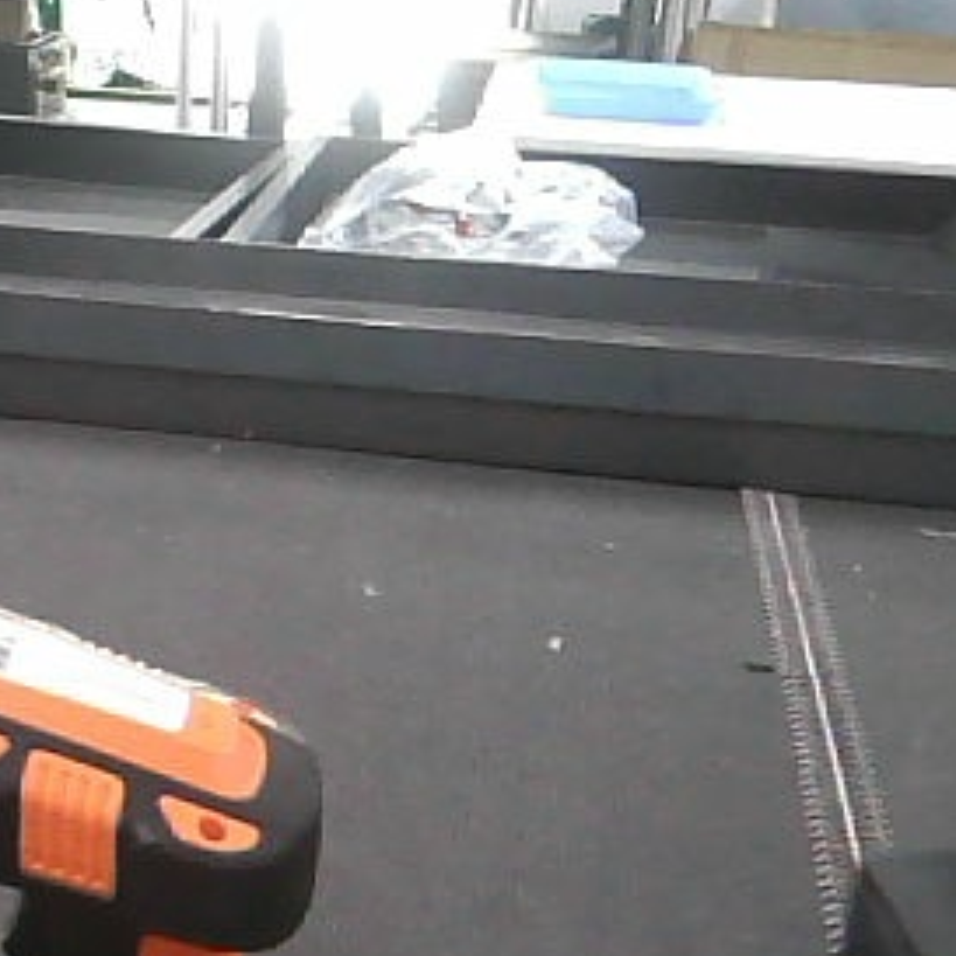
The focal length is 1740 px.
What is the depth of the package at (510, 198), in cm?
176.5
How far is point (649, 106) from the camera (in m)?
2.248
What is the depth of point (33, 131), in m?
1.947
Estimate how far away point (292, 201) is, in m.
1.745
